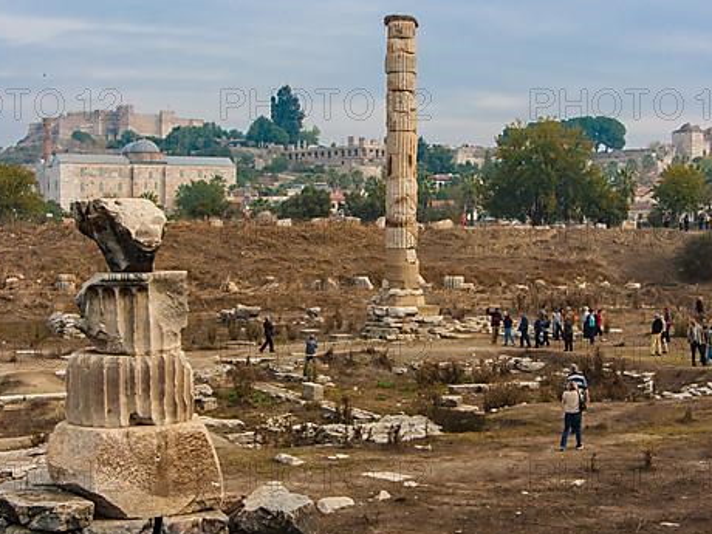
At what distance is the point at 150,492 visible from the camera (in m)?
8.32

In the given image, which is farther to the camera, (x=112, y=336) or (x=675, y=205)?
(x=675, y=205)

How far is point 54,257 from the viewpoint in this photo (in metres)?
45.3

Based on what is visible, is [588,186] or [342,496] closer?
[342,496]

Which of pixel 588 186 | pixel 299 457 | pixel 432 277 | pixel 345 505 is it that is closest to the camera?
pixel 345 505

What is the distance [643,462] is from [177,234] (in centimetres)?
3640

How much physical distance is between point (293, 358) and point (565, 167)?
138ft

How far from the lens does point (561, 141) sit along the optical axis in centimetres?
6725

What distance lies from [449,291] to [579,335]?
1214cm

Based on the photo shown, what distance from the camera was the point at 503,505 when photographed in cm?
1304

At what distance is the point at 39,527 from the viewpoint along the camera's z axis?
8.02 m

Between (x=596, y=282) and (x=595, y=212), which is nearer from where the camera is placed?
(x=596, y=282)

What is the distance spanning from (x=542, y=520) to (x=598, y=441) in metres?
5.01

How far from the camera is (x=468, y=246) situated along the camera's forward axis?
55533 mm

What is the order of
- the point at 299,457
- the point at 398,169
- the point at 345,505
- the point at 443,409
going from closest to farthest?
the point at 345,505 < the point at 299,457 < the point at 443,409 < the point at 398,169

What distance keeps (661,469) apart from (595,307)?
75.4 feet

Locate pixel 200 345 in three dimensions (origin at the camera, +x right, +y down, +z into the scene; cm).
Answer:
(-400, 203, 3063)

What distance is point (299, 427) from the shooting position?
18.8m

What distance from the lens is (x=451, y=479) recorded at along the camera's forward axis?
14556 mm

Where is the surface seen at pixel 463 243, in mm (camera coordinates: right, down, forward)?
(5062, -1092, 55849)

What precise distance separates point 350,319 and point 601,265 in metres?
21.2

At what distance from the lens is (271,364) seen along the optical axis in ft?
86.2

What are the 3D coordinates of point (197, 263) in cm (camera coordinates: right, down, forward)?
(-628, -12, 4715)
